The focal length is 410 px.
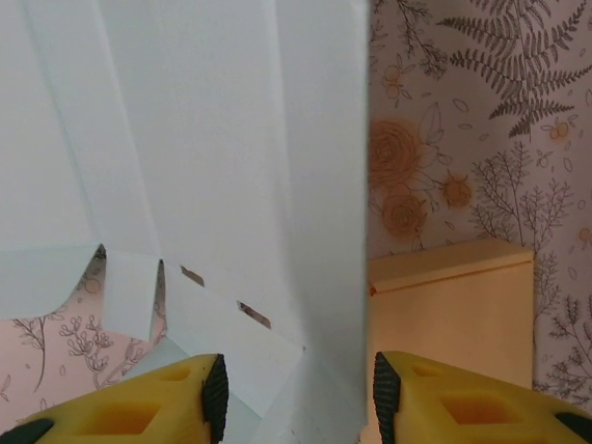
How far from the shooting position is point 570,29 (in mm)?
253

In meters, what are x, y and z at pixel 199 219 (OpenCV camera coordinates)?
(-0.040, -0.001, 0.168)

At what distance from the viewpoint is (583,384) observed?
0.319m

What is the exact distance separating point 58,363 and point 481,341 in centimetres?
25.9

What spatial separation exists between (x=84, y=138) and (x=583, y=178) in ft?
1.037

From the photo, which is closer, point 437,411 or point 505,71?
point 437,411

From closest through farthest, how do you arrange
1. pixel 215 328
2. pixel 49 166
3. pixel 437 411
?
pixel 437 411 < pixel 215 328 < pixel 49 166

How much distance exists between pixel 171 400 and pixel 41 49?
0.204m

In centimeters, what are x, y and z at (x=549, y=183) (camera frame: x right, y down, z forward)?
(17.4, -2.7, 27.5)

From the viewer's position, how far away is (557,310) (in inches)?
11.78

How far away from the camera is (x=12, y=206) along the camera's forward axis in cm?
22.4

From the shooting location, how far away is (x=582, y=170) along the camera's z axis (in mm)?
277

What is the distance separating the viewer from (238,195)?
0.460ft

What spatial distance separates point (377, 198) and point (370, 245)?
3.1 cm

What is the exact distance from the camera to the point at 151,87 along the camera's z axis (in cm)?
15.6

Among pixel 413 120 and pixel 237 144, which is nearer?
pixel 237 144

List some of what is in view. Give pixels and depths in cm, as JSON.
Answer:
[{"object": "paper box", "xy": [169, 125], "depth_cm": 15.7}]

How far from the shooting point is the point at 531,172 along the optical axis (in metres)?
0.271
